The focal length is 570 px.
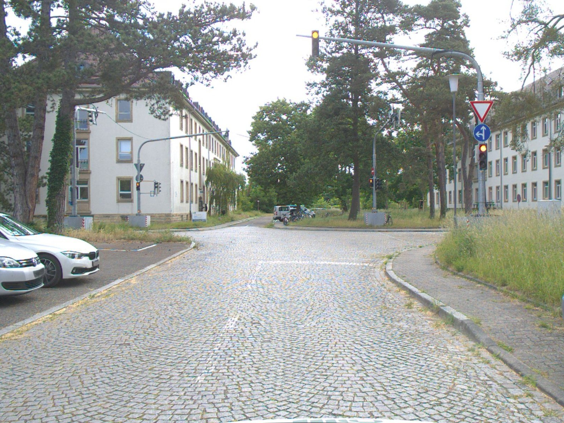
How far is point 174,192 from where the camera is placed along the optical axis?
54291 millimetres

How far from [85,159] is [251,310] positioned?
53.9 meters

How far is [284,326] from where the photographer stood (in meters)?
7.53

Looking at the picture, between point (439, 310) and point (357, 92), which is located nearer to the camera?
point (439, 310)

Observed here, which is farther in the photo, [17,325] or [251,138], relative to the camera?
[251,138]

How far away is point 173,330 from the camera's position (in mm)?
7427

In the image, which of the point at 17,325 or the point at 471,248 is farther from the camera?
the point at 471,248

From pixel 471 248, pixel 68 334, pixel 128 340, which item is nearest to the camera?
pixel 128 340

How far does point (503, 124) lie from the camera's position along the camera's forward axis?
2220cm

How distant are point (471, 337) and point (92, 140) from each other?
50.4 meters

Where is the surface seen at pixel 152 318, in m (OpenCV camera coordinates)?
(-1.85, 1.46, 8.24)

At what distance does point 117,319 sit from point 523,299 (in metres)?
6.09

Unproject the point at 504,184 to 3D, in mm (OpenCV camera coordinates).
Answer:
(30073, -3418, 75807)

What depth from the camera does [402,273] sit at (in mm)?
12893

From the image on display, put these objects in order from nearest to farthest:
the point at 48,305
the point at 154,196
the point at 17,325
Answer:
the point at 17,325
the point at 48,305
the point at 154,196

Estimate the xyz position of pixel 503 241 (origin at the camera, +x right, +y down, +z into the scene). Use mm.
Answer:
(4287, 551, 10826)

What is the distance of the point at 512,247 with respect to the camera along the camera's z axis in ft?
32.9

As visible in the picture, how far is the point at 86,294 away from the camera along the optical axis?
36.9ft

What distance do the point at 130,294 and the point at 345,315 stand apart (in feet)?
15.2

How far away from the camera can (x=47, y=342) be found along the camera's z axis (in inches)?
278

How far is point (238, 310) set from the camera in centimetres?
864

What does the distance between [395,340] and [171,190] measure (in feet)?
156

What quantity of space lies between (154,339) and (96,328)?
121cm
